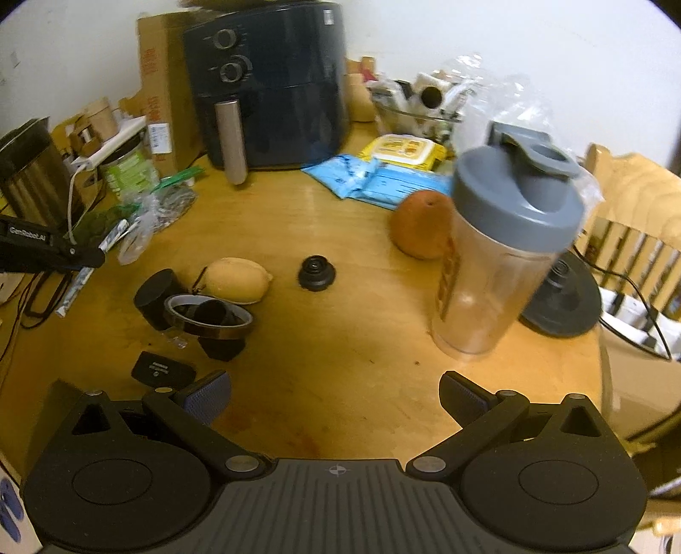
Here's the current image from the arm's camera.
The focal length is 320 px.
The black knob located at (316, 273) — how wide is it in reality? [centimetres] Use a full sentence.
From the image, the width of the black knob located at (316, 273) is estimated at 3.9 centimetres.

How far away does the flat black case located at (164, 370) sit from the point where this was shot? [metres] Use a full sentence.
The depth of the flat black case located at (164, 370) is 0.271 metres.

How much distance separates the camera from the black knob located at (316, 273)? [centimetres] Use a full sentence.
The distance from the camera to the black knob located at (316, 273) is 33.0 centimetres.

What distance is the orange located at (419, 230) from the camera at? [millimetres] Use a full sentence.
The distance between the lens and the orange located at (419, 230) is 326 millimetres.

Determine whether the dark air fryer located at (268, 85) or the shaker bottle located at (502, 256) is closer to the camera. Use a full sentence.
Of the dark air fryer located at (268, 85) and the shaker bottle located at (502, 256), the one in front from the camera's view is the shaker bottle.

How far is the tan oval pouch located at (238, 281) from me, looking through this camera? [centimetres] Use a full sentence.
Looking through the camera, the tan oval pouch located at (238, 281) is about 30.2 centimetres away.

